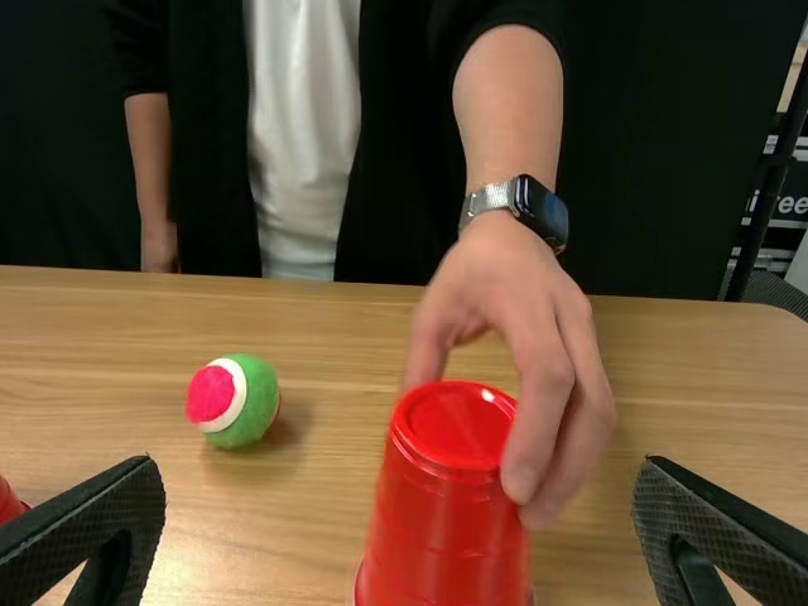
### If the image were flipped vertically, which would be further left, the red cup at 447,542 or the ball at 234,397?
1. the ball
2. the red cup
1

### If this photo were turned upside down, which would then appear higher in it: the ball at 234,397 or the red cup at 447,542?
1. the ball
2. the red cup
2

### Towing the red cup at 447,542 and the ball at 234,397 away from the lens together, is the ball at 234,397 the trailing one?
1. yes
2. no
2

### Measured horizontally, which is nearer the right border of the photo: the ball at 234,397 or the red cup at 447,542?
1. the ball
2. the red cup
2

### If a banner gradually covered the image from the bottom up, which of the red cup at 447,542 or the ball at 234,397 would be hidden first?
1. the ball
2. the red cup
2

